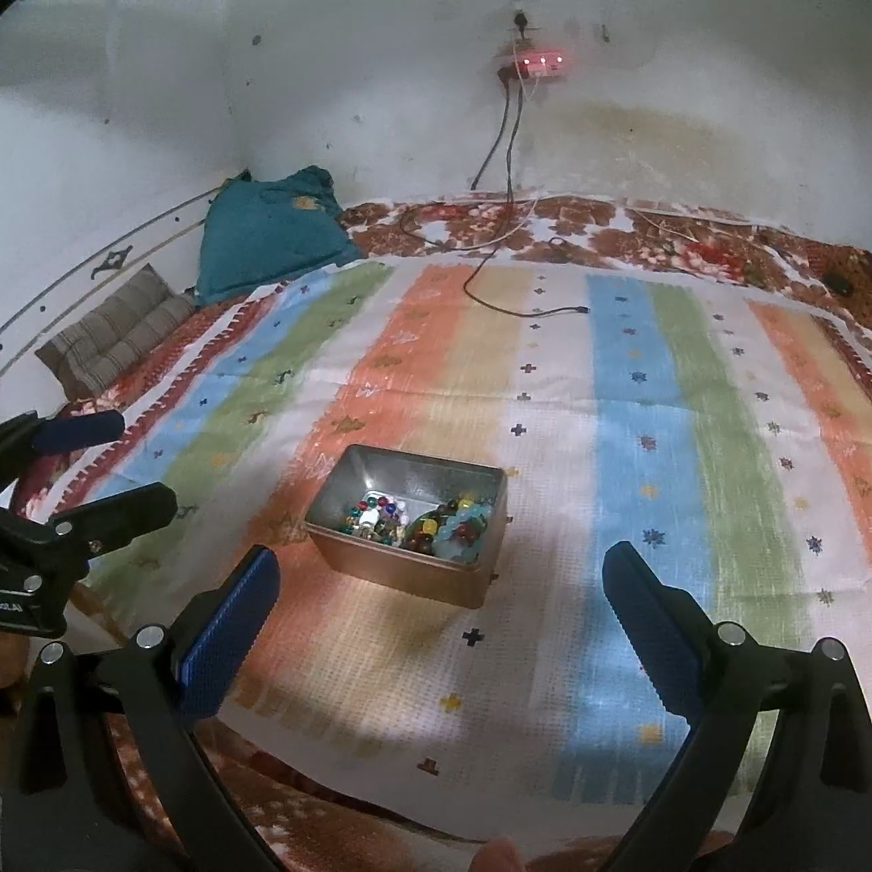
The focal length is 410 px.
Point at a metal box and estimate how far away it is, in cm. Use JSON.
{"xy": [420, 479], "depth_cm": 35.8}
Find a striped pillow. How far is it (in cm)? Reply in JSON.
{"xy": [126, 328], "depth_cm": 68.2}
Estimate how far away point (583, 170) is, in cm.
86.1
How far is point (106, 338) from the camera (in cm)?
64.3
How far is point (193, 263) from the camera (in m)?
0.944
